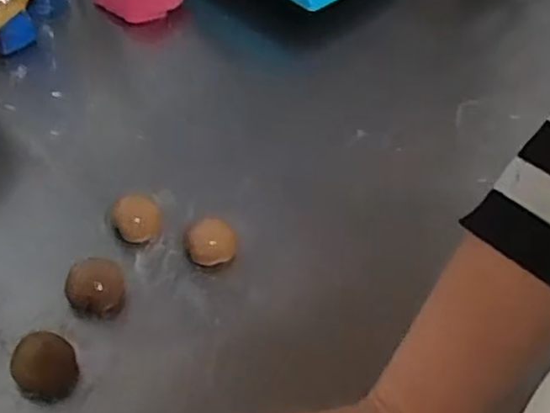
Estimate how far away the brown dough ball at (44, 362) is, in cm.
51.4
